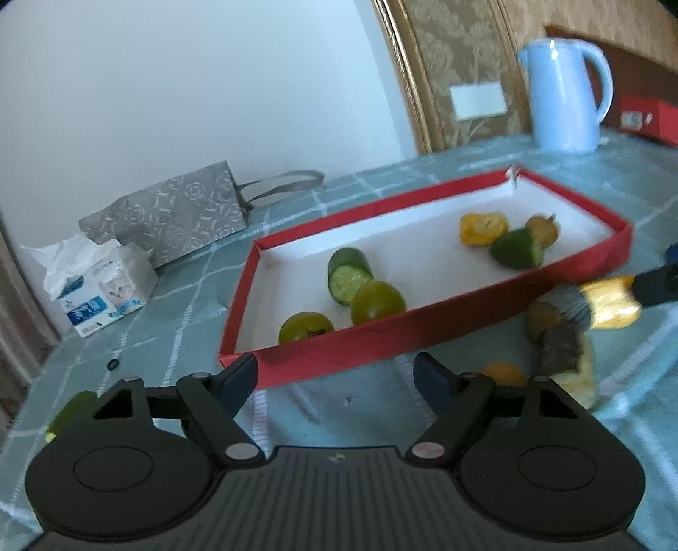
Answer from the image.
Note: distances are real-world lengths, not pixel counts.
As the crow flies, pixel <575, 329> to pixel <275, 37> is 82.8 centimeters.
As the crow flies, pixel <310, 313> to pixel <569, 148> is 60.0 centimeters.
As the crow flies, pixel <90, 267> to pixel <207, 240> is 19.1 centimeters.
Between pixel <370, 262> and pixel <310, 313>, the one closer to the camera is pixel <310, 313>.
